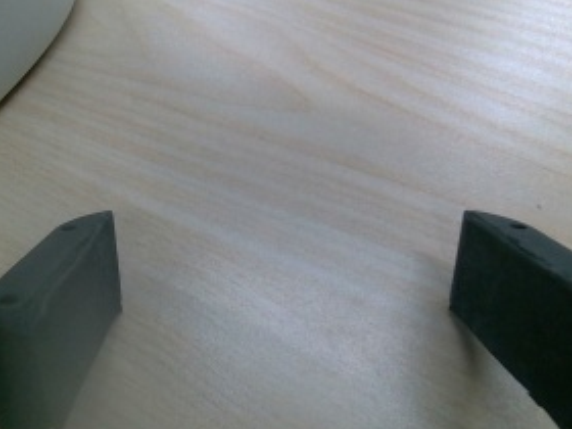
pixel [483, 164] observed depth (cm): 13.2
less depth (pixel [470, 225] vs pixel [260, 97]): pixel [470, 225]
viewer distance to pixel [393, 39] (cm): 15.3
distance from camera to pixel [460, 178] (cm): 13.0
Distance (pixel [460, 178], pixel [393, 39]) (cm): 5.6
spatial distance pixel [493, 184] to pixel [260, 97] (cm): 7.2
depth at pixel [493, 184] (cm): 12.9
